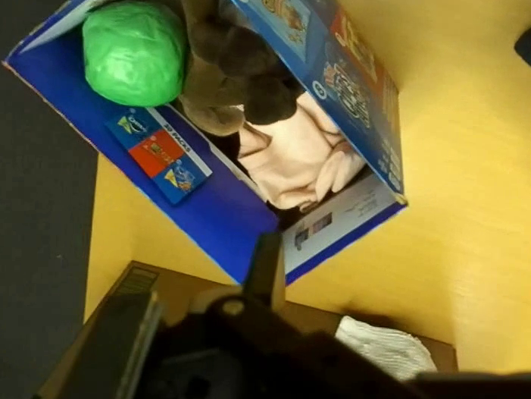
Q1. Of the brown plush toy or the green ball, which would a left-moving sweep hit last?
A1. The green ball

Q2. Should a rope on the green ball be pulled rightwards to centre it in the frame?
A2. Yes

